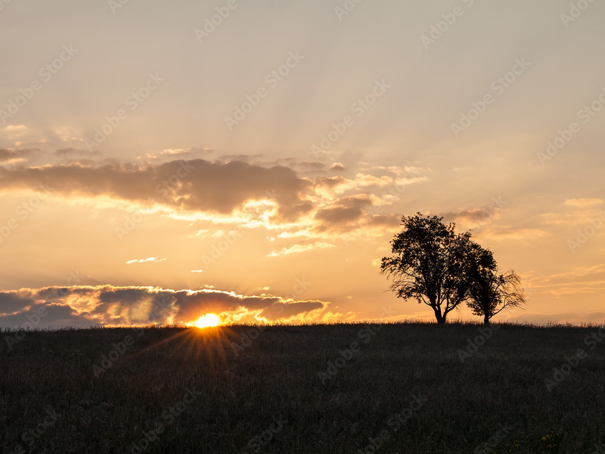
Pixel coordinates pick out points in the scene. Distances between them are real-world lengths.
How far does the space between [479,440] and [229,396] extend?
6.50m

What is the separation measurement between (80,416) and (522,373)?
47.4ft

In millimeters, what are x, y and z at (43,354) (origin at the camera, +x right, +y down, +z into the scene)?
(-11004, 5423, 21505)

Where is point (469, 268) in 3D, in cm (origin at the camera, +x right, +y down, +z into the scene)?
(1418, 355, 4291)

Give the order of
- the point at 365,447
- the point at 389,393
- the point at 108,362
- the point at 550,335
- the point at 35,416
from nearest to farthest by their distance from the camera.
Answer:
the point at 365,447 < the point at 35,416 < the point at 389,393 < the point at 108,362 < the point at 550,335

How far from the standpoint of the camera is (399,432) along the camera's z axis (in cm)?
1134

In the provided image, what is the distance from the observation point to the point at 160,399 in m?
13.6

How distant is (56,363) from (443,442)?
14624 millimetres

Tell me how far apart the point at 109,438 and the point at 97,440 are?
10.4 inches

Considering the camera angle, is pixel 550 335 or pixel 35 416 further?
pixel 550 335

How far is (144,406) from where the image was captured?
42.4 ft

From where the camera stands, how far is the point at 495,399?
1410 centimetres

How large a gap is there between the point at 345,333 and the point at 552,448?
71.0 ft

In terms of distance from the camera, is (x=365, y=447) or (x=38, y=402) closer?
(x=365, y=447)

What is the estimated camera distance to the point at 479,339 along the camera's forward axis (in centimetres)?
3077

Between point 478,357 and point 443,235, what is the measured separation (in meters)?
22.6

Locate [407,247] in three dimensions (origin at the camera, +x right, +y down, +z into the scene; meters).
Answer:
(9.18, 1.80, 44.20)

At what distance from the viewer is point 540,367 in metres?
20.3

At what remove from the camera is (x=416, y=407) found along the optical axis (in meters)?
13.2

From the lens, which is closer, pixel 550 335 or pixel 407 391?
pixel 407 391

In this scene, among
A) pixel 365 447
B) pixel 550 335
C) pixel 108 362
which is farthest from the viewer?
pixel 550 335

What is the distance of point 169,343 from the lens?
25.4m

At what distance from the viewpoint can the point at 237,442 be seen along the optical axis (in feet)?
35.2
